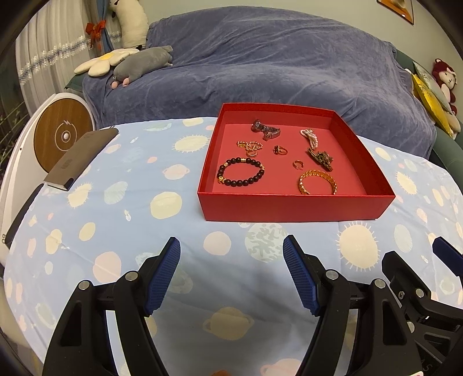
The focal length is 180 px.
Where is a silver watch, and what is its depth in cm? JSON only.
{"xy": [266, 129], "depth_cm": 32.4}
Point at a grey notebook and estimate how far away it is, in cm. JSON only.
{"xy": [81, 158], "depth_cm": 29.6}
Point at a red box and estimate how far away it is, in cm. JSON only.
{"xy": [289, 208], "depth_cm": 18.0}
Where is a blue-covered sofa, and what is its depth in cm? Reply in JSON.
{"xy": [275, 64], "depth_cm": 80.8}
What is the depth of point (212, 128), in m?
0.350
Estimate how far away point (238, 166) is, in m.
0.268
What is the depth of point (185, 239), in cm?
19.2
